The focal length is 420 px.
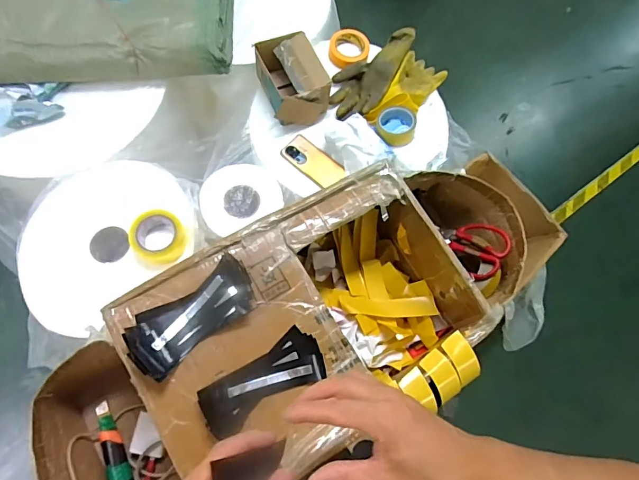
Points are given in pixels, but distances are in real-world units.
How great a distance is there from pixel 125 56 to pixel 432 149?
2.470 ft

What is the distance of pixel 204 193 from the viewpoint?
0.97 m

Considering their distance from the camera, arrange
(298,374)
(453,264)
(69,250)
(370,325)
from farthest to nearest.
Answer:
(69,250) → (370,325) → (453,264) → (298,374)

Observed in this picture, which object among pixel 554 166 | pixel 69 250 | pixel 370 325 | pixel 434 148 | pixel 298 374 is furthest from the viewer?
pixel 554 166

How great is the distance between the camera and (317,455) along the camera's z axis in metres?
0.52

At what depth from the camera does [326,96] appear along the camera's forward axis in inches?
39.27

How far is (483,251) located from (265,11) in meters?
0.94

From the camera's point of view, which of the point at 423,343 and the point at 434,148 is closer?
the point at 423,343

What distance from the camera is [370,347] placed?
681mm

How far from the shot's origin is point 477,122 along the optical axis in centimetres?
174.4

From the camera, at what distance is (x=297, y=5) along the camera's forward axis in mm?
1198

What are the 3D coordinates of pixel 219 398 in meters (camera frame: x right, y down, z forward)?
(-0.117, 0.186, 0.496)

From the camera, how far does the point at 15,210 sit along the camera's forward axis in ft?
3.58

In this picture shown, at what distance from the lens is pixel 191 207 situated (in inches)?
37.43

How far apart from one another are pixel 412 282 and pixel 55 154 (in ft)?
2.83

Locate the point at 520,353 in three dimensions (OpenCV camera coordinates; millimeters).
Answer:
(687, 386, 1443)

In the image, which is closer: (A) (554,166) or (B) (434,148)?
(B) (434,148)

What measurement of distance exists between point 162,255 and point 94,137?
13.95 inches

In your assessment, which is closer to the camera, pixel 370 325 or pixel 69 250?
pixel 370 325

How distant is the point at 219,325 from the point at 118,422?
0.863ft

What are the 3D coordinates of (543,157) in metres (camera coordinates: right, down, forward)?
(0.900, -0.333, 1.695)

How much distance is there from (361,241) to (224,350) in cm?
31.6

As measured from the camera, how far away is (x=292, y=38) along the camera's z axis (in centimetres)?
101.3
